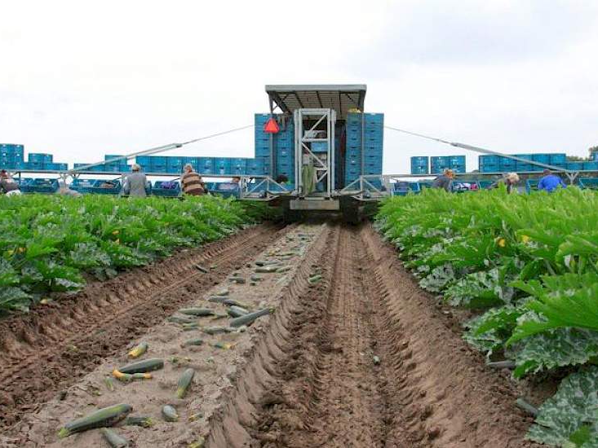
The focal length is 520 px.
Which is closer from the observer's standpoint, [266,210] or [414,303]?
[414,303]

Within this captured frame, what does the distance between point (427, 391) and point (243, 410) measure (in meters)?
1.18

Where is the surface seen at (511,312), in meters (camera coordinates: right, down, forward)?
(1.04, 0.44, 2.50)

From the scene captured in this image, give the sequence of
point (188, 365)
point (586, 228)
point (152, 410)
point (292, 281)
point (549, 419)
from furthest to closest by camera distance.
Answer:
point (292, 281)
point (188, 365)
point (152, 410)
point (586, 228)
point (549, 419)

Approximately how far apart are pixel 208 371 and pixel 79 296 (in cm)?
280

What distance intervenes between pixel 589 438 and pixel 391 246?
26.0 feet

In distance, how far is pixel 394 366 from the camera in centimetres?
403

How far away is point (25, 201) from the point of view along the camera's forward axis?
8772mm

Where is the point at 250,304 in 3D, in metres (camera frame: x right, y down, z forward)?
(-0.47, 0.79, 5.16)

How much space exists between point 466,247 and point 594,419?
6.32 feet

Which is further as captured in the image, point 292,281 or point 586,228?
point 292,281

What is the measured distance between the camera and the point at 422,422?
9.73 feet

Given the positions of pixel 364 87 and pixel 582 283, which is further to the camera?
pixel 364 87

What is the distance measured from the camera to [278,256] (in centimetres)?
856

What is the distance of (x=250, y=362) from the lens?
357 centimetres

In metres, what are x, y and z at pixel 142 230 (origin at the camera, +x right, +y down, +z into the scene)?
(-2.22, 0.10, 7.53)

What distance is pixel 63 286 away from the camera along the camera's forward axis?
5.49 metres

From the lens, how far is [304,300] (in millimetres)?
5869

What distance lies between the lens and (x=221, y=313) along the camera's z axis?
16.0 ft

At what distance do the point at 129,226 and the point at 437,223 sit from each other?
421cm

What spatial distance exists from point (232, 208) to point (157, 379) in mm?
11709

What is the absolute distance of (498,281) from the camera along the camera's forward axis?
319cm

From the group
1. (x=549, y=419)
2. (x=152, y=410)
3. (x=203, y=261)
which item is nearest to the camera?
(x=549, y=419)
